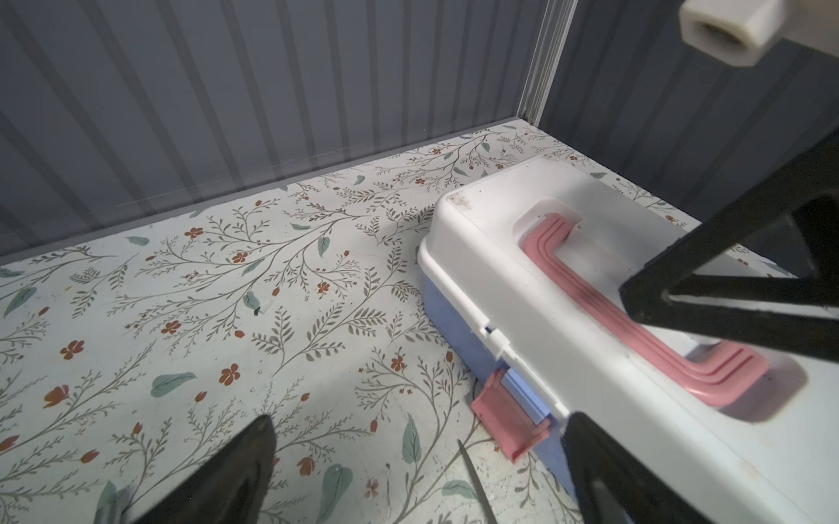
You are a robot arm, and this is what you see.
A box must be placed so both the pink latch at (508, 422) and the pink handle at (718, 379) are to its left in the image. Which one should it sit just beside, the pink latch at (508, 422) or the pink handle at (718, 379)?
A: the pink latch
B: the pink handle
B

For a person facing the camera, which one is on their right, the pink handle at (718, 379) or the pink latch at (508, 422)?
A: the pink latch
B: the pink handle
A

